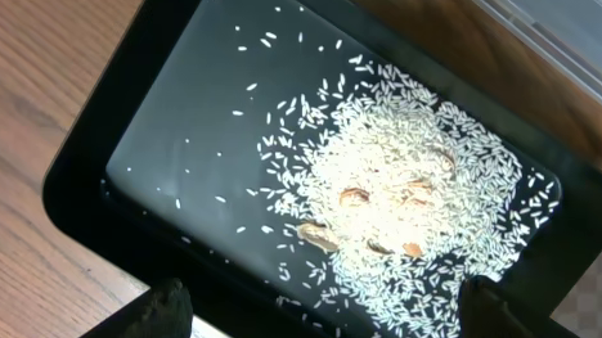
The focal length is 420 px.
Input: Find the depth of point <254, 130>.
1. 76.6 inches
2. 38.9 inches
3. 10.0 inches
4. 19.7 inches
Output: 3
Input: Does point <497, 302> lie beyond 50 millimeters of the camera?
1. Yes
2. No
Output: 1
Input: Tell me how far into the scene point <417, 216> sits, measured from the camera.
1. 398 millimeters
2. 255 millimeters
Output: 2
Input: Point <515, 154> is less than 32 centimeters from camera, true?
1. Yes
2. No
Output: 1
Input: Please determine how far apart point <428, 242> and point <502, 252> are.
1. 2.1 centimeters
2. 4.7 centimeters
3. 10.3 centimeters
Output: 2
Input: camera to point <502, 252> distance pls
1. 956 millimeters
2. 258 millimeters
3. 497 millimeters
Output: 2
